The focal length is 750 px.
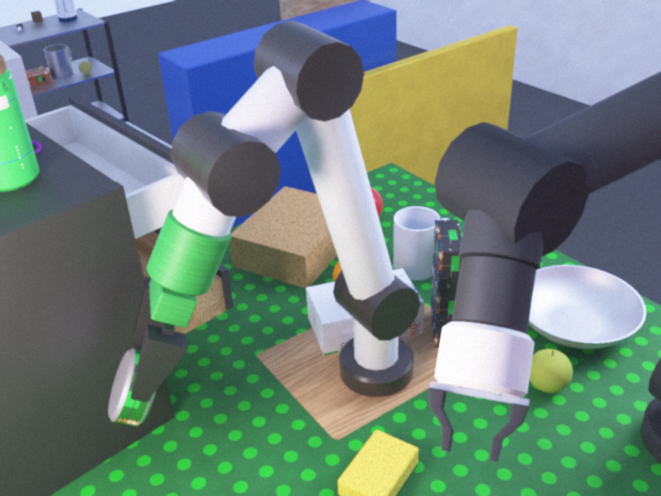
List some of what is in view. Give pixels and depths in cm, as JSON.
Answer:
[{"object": "mug", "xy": [415, 241], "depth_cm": 124.8}, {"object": "bowl", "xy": [584, 307], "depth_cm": 120.8}, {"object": "box", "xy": [285, 239], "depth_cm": 129.1}]

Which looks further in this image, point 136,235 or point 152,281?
point 136,235

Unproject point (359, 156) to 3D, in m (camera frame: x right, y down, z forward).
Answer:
(0.033, -0.105, 0.858)

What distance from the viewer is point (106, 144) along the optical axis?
1.061m

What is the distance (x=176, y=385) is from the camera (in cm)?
110.1

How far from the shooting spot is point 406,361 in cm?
107.3

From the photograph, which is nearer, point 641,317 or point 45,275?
point 45,275

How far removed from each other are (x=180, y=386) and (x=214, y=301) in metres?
0.149

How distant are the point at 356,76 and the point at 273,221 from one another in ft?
1.940

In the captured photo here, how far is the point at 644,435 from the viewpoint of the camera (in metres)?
0.972

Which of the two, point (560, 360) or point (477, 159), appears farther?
point (560, 360)

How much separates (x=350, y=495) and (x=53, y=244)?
0.457 meters

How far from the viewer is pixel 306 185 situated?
2425mm

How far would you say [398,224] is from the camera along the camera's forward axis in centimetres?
125.4

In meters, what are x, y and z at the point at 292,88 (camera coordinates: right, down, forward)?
(-0.038, -0.160, 0.749)

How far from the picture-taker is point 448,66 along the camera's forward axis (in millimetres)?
2514

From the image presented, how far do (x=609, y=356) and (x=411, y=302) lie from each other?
34.2 cm

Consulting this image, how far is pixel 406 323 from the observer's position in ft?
3.343
